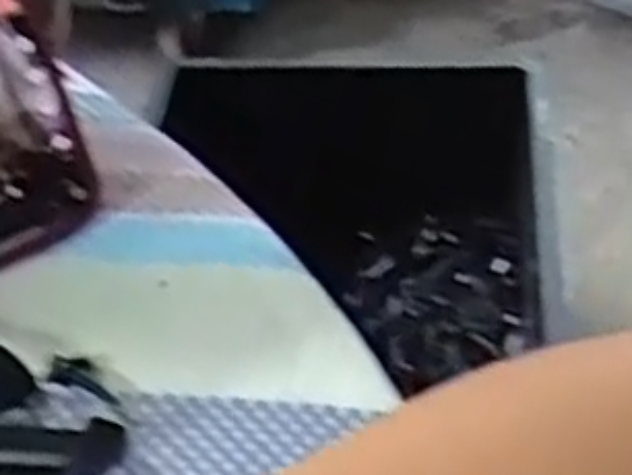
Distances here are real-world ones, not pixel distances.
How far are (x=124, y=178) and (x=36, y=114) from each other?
0.048 metres

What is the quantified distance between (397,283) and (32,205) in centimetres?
107.2

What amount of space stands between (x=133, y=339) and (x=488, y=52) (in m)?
1.741

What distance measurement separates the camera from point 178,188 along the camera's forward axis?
0.472 m

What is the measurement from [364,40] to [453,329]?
883mm

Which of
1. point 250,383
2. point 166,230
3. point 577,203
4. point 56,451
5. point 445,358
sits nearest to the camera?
point 56,451

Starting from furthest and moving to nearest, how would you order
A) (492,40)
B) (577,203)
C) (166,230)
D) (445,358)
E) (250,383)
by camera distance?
1. (492,40)
2. (577,203)
3. (445,358)
4. (166,230)
5. (250,383)

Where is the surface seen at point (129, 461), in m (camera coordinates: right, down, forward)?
(-0.052, 0.063, 0.370)

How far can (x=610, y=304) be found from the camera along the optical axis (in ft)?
5.416

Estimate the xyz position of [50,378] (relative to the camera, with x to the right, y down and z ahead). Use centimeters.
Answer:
(-7.9, 4.2, 39.1)

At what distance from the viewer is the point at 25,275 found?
430mm

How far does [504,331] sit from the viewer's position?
1384 mm

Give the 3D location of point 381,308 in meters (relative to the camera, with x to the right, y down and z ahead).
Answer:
(0.073, 0.080, 1.494)

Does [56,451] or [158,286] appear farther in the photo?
[158,286]

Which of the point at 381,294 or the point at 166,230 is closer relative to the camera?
the point at 166,230

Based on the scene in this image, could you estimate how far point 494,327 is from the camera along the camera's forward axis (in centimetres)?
138.7

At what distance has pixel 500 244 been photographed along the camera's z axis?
59.13 inches

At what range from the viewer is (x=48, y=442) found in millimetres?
357

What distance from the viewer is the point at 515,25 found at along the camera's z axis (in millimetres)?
2103

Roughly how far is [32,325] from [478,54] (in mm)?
1753

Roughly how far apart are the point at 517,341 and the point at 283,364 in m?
1.002

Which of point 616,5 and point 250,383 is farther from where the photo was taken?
point 616,5

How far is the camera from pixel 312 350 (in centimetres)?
41.1
